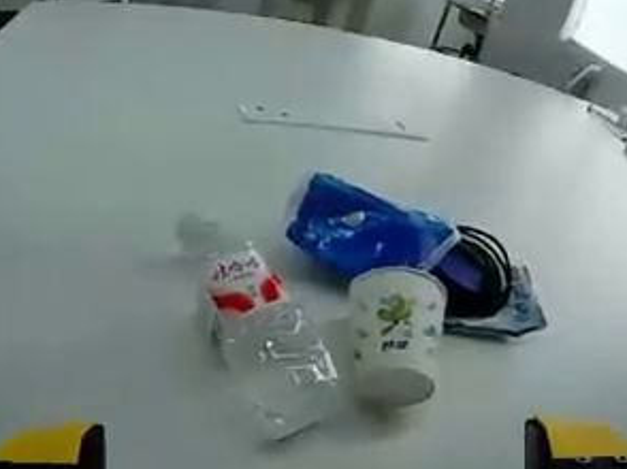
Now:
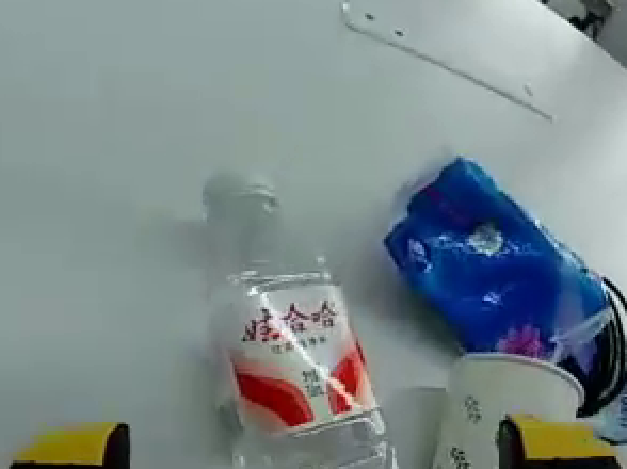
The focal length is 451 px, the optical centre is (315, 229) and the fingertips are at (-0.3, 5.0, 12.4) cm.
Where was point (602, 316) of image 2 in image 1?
[449, 240]
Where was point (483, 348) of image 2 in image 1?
[363, 274]
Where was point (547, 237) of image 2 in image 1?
[396, 207]
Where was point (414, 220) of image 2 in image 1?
[304, 219]
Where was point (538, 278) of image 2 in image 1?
[401, 234]
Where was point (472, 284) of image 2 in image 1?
[354, 248]
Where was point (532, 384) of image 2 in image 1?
[396, 281]
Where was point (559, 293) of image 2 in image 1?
[420, 239]
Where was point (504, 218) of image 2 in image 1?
[360, 202]
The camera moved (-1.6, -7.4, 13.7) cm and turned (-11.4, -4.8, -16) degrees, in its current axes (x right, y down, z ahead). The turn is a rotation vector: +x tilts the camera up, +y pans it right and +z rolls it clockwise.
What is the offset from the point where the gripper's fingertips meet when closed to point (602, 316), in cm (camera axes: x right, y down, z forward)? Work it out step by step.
Same point in image 1: (449, 240)
Lens distortion: too large to triangulate
Depth ≈ 21.2 cm
Right of the camera ≈ 16.0 cm
Down from the camera ≈ 4.9 cm
From the fingertips = (right, down, depth) - fingertips = (16.0, 4.9, 21.2) - (-0.3, 5.0, 12.4) = (16.3, -0.1, 8.8) cm
Between the fingers? no
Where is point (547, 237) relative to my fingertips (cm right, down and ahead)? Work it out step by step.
Same point in image 1: (396, 207)
Lens distortion: too large to triangulate
Depth ≈ 22.6 cm
Right of the camera ≈ 12.8 cm
Down from the camera ≈ 0.4 cm
From the fingertips = (right, down, depth) - fingertips = (12.8, 0.4, 22.6) - (-0.3, 5.0, 12.4) = (13.1, -4.6, 10.2) cm
Between the fingers? no
